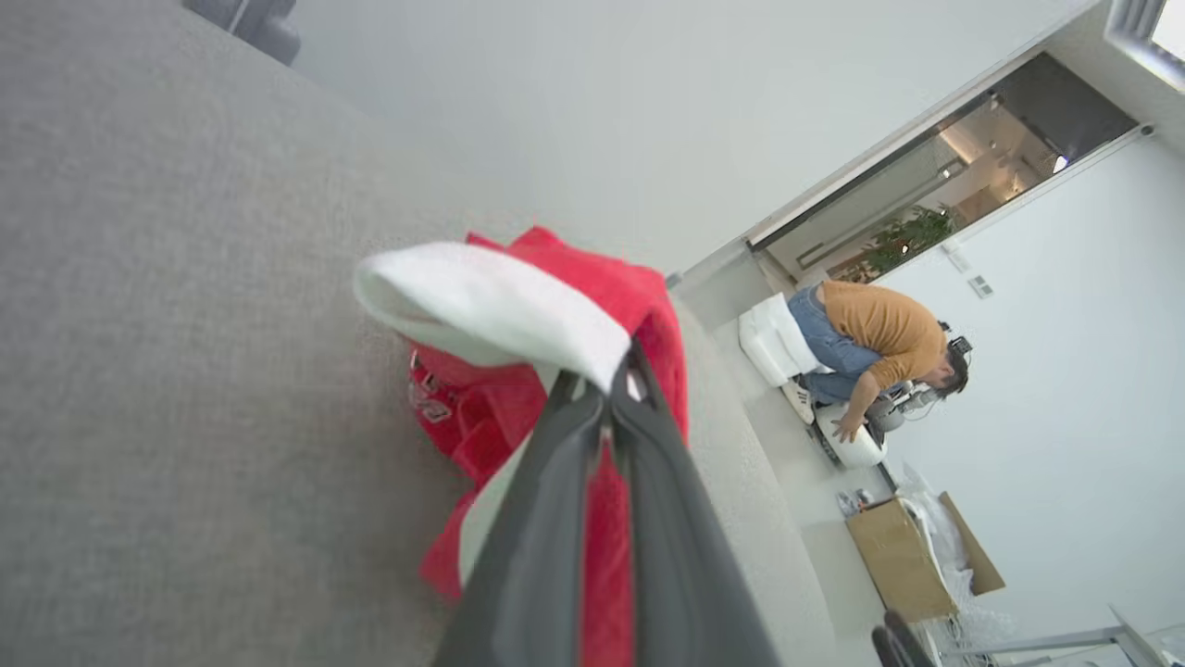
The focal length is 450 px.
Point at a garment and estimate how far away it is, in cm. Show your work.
Location: (886, 322)
Edge pixels: (855, 284), (924, 374)
Size in the image = sqrt((924 - 855)^2 + (374 - 284)^2) = 113 px
Real size: about 54.4 cm
Depth = focal length * real size / size in the image = 450 * 54.4 / 113 = 216.6 cm
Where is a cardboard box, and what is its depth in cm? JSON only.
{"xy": [891, 543], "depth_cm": 184.4}
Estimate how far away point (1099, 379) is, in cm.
227.9
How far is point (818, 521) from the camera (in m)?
1.782
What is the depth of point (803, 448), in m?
2.117
